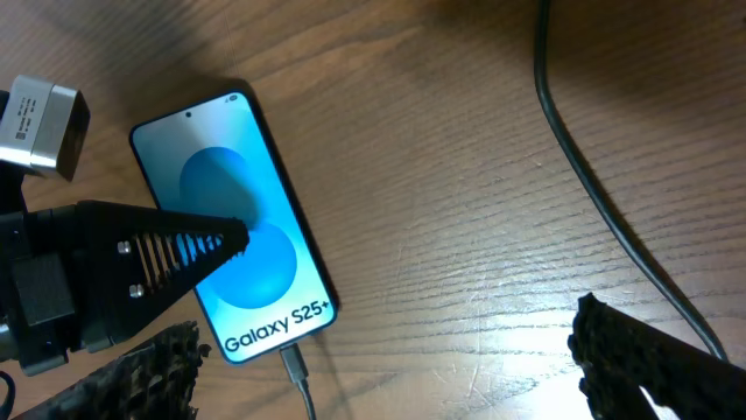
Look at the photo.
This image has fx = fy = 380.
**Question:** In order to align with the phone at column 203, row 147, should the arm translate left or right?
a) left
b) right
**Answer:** a) left

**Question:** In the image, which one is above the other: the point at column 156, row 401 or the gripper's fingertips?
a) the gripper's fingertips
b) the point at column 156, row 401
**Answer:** a) the gripper's fingertips

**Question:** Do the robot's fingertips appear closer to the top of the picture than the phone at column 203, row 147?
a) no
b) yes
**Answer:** a) no

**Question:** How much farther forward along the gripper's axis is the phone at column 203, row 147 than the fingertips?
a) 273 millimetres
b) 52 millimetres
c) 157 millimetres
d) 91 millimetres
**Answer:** c) 157 millimetres

